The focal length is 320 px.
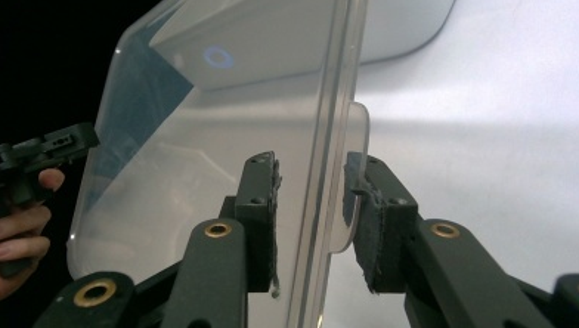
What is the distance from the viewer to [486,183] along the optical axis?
129mm

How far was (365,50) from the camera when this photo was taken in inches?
8.33

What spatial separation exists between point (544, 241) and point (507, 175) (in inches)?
1.14

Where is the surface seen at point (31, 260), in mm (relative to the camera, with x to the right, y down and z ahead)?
(-246, 92, 301)

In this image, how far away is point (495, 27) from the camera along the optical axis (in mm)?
178

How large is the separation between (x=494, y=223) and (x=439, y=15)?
141 mm

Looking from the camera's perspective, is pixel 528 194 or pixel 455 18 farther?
pixel 455 18

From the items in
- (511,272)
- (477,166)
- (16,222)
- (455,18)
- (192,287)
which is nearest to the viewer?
(192,287)

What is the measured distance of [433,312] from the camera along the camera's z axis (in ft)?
0.21

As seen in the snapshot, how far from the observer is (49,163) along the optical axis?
0.29 metres

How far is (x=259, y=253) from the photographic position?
0.08m

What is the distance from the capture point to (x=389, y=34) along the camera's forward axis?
19.5cm

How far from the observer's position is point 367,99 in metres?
0.20

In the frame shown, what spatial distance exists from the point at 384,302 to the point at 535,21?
0.16 m

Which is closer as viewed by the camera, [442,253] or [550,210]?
[442,253]

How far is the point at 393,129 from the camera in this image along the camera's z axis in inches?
6.89

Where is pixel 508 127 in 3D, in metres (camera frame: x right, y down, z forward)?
(0.094, -0.016, 0.138)

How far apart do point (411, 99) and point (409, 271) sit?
13.1 centimetres

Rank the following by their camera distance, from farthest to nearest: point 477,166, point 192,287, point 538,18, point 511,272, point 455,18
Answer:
point 455,18 > point 538,18 > point 477,166 > point 511,272 > point 192,287

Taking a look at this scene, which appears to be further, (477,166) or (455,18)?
(455,18)

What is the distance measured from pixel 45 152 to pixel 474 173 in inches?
13.13

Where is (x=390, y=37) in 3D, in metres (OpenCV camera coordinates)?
(0.062, -0.078, 0.197)

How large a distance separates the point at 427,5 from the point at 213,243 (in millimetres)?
190
